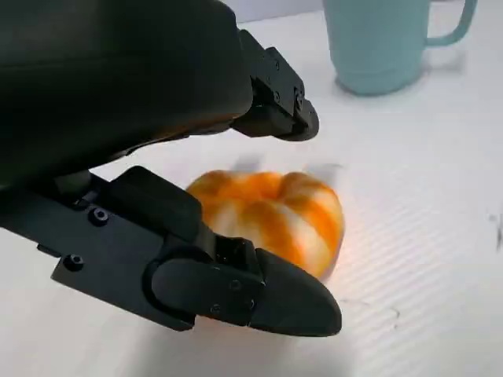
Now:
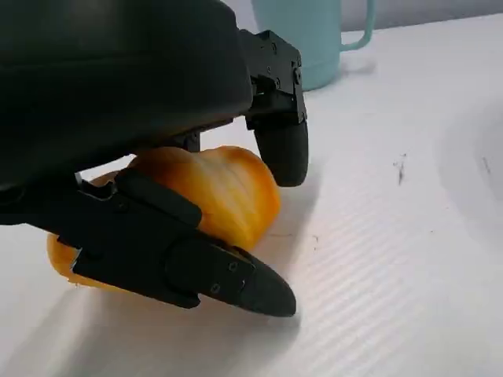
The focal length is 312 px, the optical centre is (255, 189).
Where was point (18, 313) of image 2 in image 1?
[108, 356]
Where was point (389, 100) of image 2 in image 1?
[483, 114]
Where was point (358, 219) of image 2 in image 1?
[446, 293]
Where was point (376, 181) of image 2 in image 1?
[467, 239]
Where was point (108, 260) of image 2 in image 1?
on the gripper
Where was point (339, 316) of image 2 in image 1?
out of view
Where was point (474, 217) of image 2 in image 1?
out of view
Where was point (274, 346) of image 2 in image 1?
out of view
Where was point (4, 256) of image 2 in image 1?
hidden
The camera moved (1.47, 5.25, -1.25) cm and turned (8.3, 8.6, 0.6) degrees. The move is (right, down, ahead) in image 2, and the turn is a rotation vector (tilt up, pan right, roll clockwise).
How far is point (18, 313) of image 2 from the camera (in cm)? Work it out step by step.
In image 1: (108, 356)
Lens distortion: small
Corrected for the turn = (108, 356) rotated by (-8.3, -8.6, -0.6) degrees = (29, 442)
Parallax in y = 442 − 313 = 129 px
Pixels from centre = 442 − 189 = 253 px
Depth = (focal length × move down − pixels from centre × move ahead) ÷ parallax = (312 × 5.25 − 253 × (-1.25)) ÷ 129 = (1638 − (-316.25)) ÷ 129 = 1954.25 ÷ 129 = 15.1 cm
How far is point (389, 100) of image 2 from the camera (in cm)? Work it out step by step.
In image 1: (483, 114)
Lens distortion: small
Corrected for the turn = (483, 114) rotated by (-8.3, -8.6, -0.6) degrees = (413, 163)
Parallax in y = 163 − 100 = 63 px
Pixels from centre = 163 − 189 = -26 px
Depth = (focal length × move down − pixels from centre × move ahead) ÷ parallax = (312 × 5.25 − (-26) × (-1.25)) ÷ 63 = (1638 − 32.5) ÷ 63 = 1605.5 ÷ 63 = 25.5 cm
